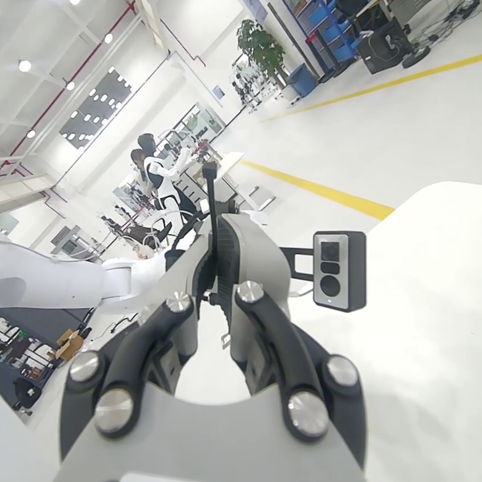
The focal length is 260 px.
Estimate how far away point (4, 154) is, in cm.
597.3
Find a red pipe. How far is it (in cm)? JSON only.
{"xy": [131, 6], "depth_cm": 600.4}
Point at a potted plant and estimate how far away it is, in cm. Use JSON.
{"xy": [263, 50], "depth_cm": 471.9}
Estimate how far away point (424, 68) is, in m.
2.49
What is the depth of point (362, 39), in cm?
312.5
